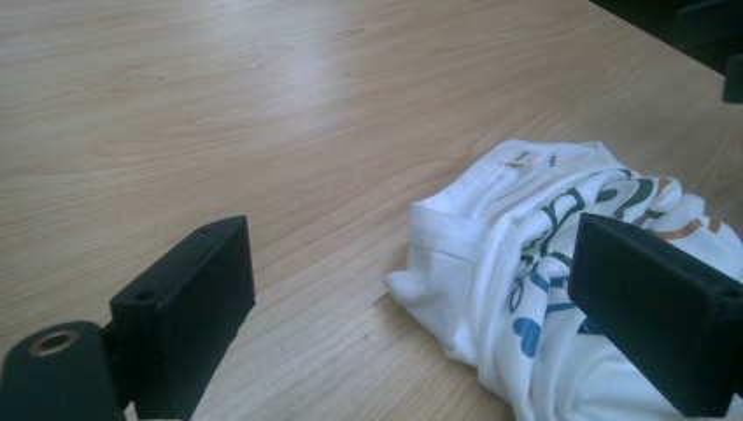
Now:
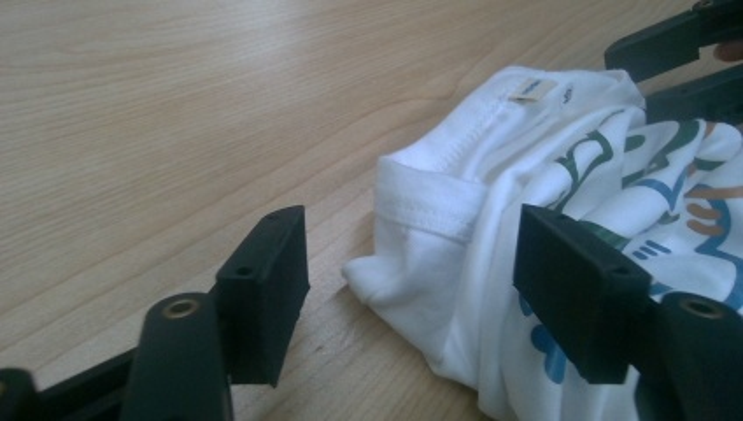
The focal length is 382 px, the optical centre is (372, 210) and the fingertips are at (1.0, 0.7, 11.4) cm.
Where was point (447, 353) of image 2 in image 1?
[457, 341]
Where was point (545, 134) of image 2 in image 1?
[539, 187]
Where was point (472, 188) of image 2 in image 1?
[476, 225]
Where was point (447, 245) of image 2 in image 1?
[457, 262]
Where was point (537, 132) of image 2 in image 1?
[531, 187]
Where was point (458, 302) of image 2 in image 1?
[465, 303]
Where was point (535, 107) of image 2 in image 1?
[524, 170]
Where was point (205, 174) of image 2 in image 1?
[286, 211]
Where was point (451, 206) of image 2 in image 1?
[461, 236]
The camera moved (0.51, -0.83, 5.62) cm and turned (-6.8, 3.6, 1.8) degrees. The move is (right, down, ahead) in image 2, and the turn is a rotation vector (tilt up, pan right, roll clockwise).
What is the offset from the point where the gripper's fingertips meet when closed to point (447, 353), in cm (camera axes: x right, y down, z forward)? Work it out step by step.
Same point in image 1: (457, 341)
Lens distortion: small
With the camera's turn undone = (457, 341) rotated by (6.8, -3.6, -1.8) degrees = (433, 289)
Disparity in y = 289 - 353 = -64 px
Pixels from centre = 289 - 210 = 79 px
Depth = (focal length × move down - pixels from centre × move ahead) / disparity = (382 × (-0.83) - 79 × 5.62) / (-64) = (-317.06 - 443.98) / (-64) = -761.04 / (-64) = 11.9 cm
Right of the camera = (x - centre x) × depth / focal length = (447 - 372) × 11.9 / 382 = 2.3 cm
Down from the camera = (y - centre y) × depth / focal length = (353 - 210) × 11.9 / 382 = 4.5 cm
Offset = (right, down, depth) - fingertips = (2.3, 4.5, 11.9) - (1.0, 0.7, 11.4) = (1.3, 3.8, 0.5) cm
Between the fingers? no
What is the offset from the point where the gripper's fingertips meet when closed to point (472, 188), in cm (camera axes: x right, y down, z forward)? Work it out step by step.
Same point in image 1: (476, 225)
Lens distortion: small
With the camera's turn undone = (476, 225) rotated by (6.8, -3.6, -1.8) degrees = (451, 177)
Disparity in x = 451 - 472 = -21 px
Pixels from centre = 451 - 372 = 79 px
Depth = (focal length × move right - pixels from centre × move ahead) / disparity = (382 × 0.51 - 79 × 5.62) / (-21) = (194.82 - 443.98) / (-21) = -249.16 / (-21) = 11.9 cm
Right of the camera = (x - centre x) × depth / focal length = (472 - 372) × 11.9 / 382 = 3.1 cm
Down from the camera = (y - centre y) × depth / focal length = (188 - 210) × 11.9 / 382 = -0.7 cm
Offset = (right, down, depth) - fingertips = (3.1, -0.7, 11.9) - (1.0, 0.7, 11.4) = (2.1, -1.4, 0.5) cm
Between the fingers? maybe
